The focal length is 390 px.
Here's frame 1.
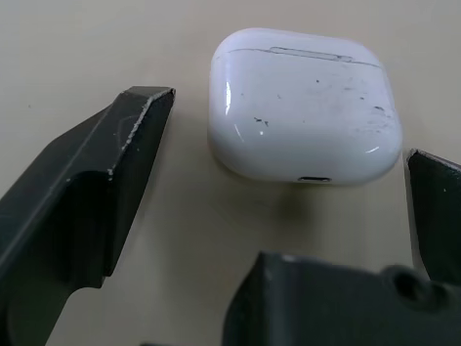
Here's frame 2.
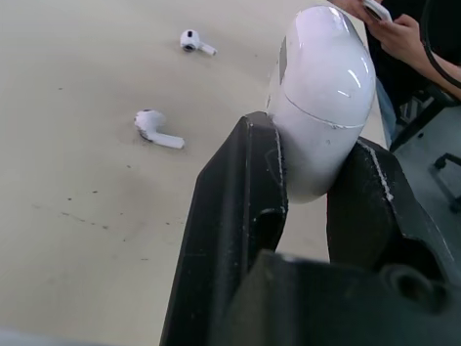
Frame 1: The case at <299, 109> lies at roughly 9.0 cm from the camera.
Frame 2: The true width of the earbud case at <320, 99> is 2.1 cm.
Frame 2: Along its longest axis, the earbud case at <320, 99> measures 4.4 cm.
